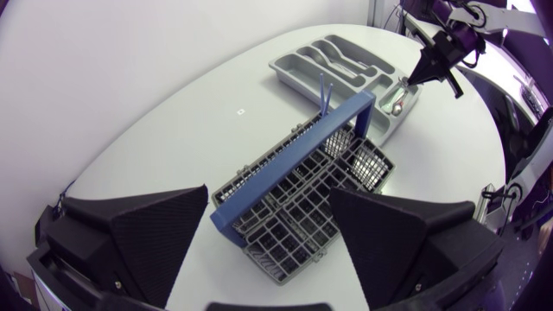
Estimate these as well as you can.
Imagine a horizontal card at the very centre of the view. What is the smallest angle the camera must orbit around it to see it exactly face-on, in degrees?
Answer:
31
